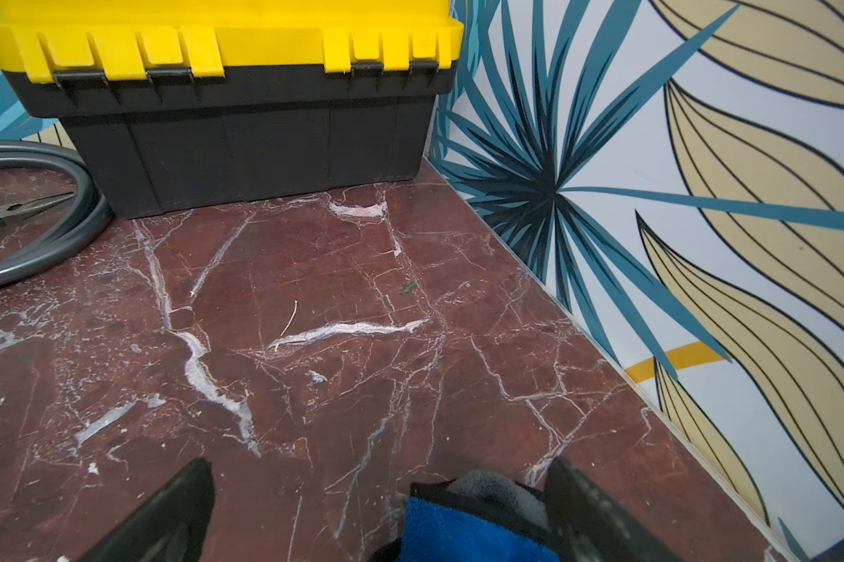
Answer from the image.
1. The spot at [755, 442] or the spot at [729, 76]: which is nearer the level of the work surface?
the spot at [755, 442]
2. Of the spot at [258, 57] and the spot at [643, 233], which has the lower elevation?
the spot at [643, 233]
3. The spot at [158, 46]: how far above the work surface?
roughly 14.6 cm
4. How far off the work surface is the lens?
roughly 22.7 cm
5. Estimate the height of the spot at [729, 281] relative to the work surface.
roughly 7.4 cm
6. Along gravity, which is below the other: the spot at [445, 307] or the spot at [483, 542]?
the spot at [445, 307]
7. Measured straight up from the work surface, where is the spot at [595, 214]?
roughly 5.2 cm
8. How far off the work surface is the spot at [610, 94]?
roughly 13.7 cm
